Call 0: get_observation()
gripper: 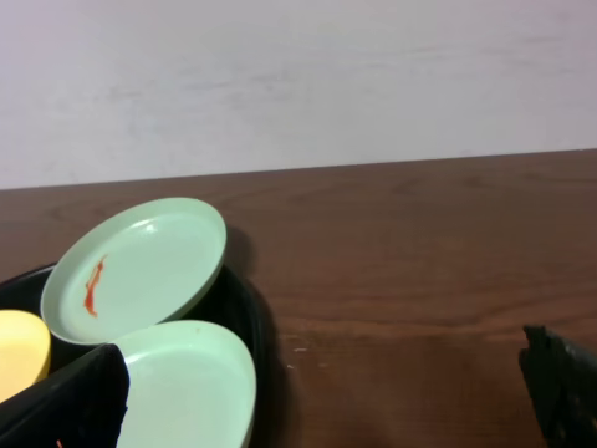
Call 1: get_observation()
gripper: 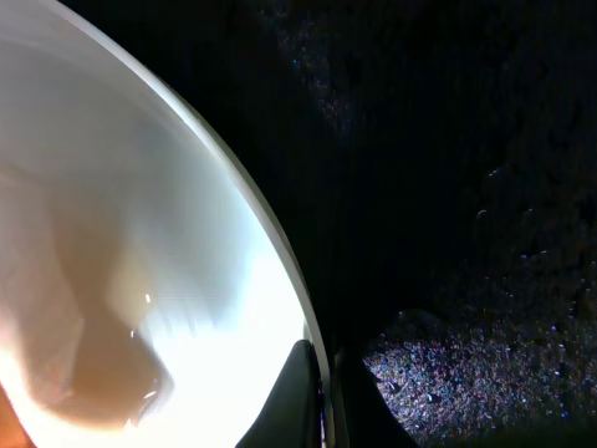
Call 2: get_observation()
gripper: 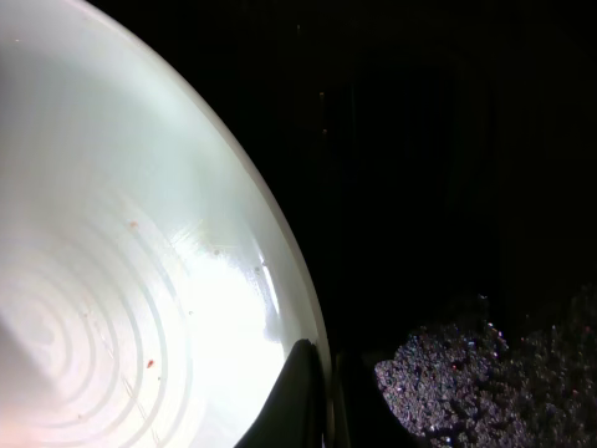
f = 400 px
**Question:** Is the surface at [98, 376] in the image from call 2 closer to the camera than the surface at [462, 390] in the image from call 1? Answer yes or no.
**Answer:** No.

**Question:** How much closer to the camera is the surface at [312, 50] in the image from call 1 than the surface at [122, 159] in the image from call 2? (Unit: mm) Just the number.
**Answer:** 23

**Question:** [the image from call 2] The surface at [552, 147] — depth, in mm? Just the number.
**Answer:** 84

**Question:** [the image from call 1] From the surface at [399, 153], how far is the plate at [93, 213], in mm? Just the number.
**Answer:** 80

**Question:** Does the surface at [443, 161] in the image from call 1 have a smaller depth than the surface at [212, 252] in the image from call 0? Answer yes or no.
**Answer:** Yes.

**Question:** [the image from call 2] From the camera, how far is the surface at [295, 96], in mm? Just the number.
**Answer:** 92

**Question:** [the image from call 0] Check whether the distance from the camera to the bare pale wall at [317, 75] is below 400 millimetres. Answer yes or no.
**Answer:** No.

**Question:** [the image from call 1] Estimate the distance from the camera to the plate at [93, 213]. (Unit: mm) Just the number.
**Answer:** 108

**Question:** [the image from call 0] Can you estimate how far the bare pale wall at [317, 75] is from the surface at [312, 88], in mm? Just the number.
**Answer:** 20

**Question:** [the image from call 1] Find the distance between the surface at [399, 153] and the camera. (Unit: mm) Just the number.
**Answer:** 80

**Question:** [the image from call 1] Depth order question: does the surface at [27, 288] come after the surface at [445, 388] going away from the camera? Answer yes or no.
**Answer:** Yes.

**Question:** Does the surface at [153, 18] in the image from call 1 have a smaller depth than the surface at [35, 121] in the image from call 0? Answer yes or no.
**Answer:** Yes.

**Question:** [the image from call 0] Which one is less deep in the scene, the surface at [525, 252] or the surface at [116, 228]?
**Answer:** surface at [525, 252]

